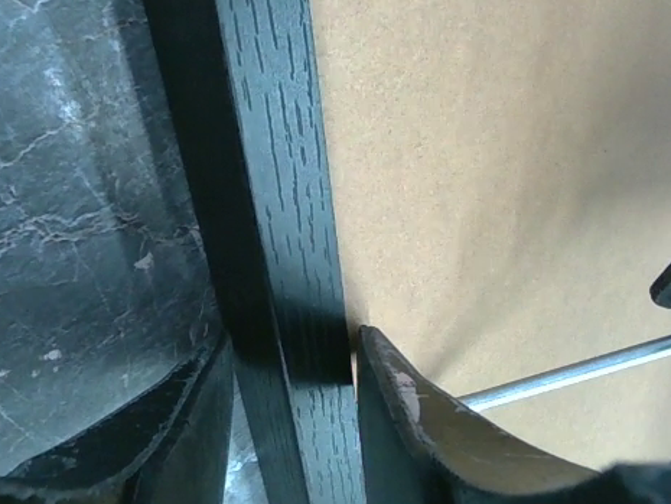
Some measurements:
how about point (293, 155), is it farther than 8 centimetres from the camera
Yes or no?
yes
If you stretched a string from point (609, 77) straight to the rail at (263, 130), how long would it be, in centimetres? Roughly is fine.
13 centimetres
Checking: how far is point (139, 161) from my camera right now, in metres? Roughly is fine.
0.12 metres
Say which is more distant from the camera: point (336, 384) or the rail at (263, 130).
point (336, 384)
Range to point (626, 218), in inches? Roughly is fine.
10 inches
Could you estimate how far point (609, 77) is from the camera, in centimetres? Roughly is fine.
20 centimetres
